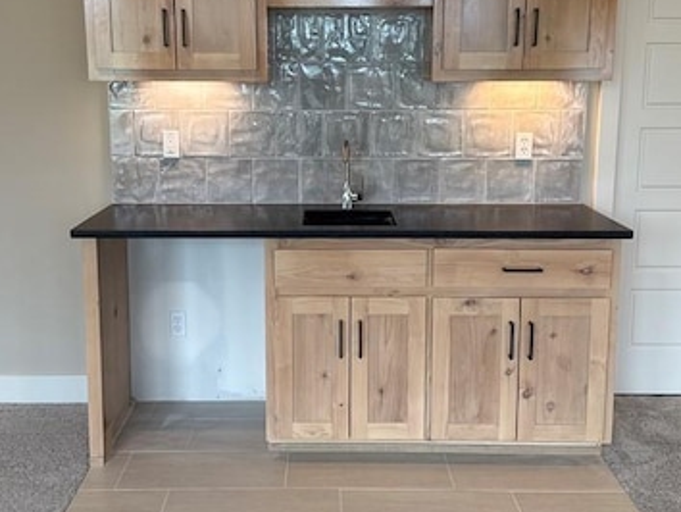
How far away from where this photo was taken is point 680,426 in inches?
124

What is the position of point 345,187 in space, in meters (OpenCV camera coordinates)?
(0.02, -0.28, 3.07)

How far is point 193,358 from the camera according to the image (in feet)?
10.8

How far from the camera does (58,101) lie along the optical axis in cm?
304

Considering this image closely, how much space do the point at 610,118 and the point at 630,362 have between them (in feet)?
3.59

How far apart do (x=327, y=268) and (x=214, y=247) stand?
0.75 m

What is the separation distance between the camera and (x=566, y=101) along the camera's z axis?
3.08 metres

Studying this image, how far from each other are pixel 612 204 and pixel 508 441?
1125 millimetres

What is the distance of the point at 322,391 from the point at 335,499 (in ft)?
1.21

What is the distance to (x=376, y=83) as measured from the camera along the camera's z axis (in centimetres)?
305

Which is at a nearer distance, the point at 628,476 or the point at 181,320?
the point at 628,476

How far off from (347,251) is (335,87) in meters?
0.80

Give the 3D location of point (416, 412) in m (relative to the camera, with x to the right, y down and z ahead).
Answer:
(0.27, 0.56, 2.76)

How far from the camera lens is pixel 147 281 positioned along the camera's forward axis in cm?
322

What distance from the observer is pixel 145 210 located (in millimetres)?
2966

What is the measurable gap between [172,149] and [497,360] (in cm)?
152

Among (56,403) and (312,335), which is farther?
(56,403)

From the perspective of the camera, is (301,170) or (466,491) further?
(301,170)

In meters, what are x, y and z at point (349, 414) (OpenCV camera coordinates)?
(0.03, 0.57, 2.75)

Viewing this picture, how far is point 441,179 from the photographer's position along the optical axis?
3.13 metres

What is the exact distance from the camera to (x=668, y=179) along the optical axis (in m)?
3.25
